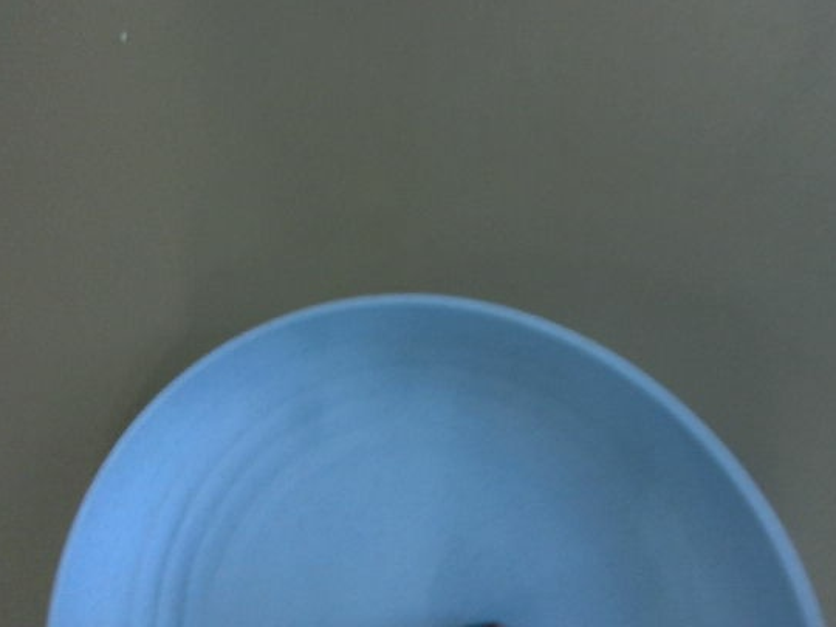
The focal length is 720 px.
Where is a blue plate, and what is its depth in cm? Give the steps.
Location: (406, 460)
Endpoints: (107, 461), (734, 461)
Size in the image = 734 − 107 = 627 px
Actual size ≈ 18.0 cm
Distance from the camera = focal length × actual size ÷ size in the image = 720 × 18.0 ÷ 627 = 20.7 cm
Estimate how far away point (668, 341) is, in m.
0.215
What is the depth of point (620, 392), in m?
0.199
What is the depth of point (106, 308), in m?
0.254
